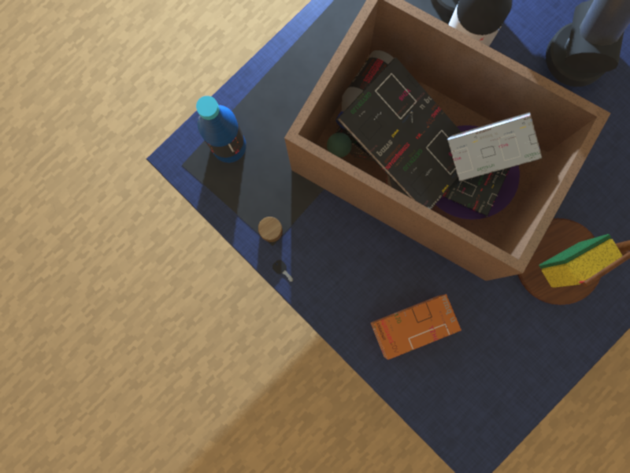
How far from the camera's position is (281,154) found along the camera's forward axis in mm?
1202

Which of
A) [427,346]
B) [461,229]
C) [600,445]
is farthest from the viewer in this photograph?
[600,445]

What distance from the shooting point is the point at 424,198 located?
1.06m

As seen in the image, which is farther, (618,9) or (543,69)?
(543,69)

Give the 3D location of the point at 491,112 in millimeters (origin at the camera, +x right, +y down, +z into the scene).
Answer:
(295, -208, 1167)

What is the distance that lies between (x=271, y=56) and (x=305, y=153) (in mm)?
305

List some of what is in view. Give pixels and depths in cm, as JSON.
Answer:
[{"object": "book", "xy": [402, 139], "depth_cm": 104.6}, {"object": "cylinder", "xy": [270, 229], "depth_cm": 115.6}, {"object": "ball", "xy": [339, 144], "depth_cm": 109.4}, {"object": "box", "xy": [416, 326], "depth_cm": 109.5}]

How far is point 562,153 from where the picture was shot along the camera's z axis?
3.509 feet

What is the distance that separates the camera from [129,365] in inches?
69.61

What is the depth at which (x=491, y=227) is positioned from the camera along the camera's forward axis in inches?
46.49

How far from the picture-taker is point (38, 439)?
1.75 m

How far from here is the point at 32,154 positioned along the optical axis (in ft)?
6.01

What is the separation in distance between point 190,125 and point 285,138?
294 millimetres

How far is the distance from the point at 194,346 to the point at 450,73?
3.282 feet

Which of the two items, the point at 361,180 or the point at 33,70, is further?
the point at 33,70

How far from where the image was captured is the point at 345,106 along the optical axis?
1.07 m

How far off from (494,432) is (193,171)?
2.195 ft

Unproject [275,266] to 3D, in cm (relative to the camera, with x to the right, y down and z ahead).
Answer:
(-6.7, 5.1, 117.8)
